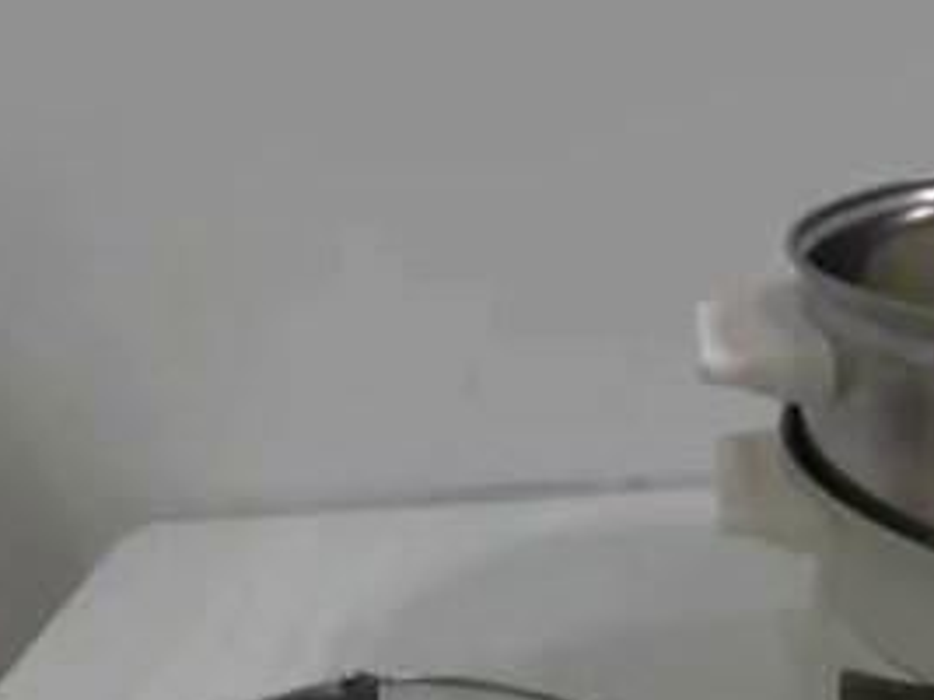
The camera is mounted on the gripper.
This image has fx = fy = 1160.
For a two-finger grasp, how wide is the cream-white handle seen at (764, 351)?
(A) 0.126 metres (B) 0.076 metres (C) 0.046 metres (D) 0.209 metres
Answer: C
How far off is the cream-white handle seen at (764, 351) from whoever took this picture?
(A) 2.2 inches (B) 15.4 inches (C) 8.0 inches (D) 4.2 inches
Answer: B
